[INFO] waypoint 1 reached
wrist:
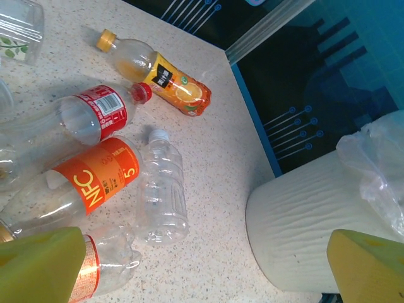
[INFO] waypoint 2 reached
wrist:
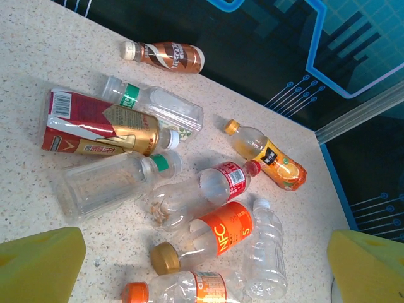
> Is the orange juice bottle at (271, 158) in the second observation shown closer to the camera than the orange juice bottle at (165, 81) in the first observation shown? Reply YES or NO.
NO
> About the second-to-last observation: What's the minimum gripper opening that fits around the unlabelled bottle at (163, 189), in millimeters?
56
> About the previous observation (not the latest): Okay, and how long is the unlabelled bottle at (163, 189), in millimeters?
163
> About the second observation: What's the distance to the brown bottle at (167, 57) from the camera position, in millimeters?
471
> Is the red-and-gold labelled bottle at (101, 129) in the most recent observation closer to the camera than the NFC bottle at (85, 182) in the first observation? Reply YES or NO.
NO
